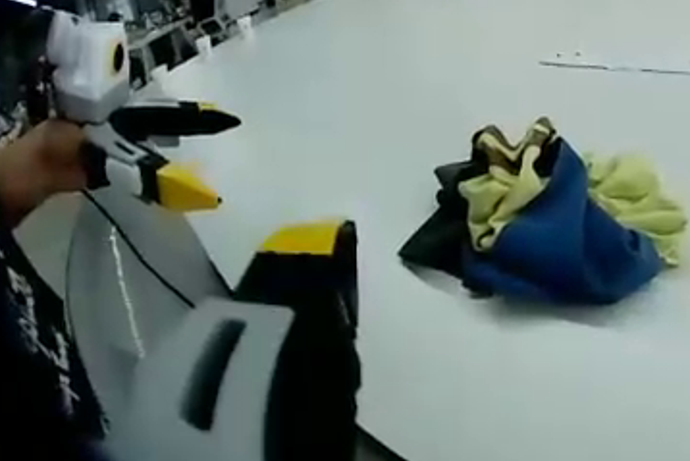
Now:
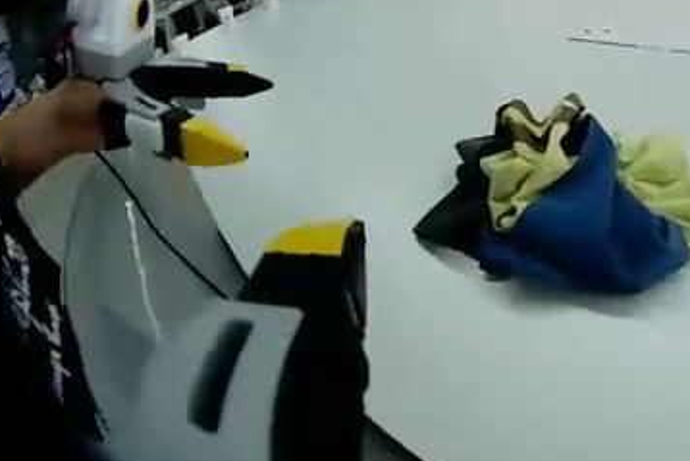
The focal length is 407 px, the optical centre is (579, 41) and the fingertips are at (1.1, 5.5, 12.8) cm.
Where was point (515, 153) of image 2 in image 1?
[491, 176]
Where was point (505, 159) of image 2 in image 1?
[482, 182]
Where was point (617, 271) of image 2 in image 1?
[592, 283]
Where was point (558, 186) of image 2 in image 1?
[533, 207]
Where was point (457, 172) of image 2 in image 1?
[437, 197]
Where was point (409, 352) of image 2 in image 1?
[398, 369]
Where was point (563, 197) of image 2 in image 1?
[537, 217]
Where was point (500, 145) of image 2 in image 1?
[476, 170]
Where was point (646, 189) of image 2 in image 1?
[617, 206]
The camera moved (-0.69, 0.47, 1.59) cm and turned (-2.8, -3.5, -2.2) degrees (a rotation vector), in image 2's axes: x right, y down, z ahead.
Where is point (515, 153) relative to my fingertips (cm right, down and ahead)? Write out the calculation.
Same point in image 1: (491, 176)
Lens distortion: small
With the camera's turn undone = (491, 176) rotated by (2.8, 3.5, 2.2) degrees = (513, 150)
Disparity in y = 150 − 153 = -3 px, too small to triangulate
Estimated depth ≈ 31.9 cm
Right of the camera ≈ -5.2 cm
Down from the camera ≈ 9.1 cm
From the fingertips = (right, down, depth) − fingertips = (-5.2, 9.1, 31.9) − (1.1, 5.5, 12.8) = (-6.3, 3.6, 19.1) cm
Between the fingers? no
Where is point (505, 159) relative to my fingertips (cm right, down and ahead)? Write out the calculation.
Same point in image 1: (482, 182)
Lens distortion: small
With the camera's turn undone = (482, 182) rotated by (2.8, 3.5, 2.2) degrees = (504, 155)
Disparity in y = 155 − 159 = -4 px, too small to triangulate
Estimated depth ≈ 31.8 cm
Right of the camera ≈ -6.0 cm
Down from the camera ≈ 9.6 cm
From the fingertips = (right, down, depth) − fingertips = (-6.0, 9.6, 31.8) − (1.1, 5.5, 12.8) = (-7.1, 4.1, 19.0) cm
Between the fingers? no
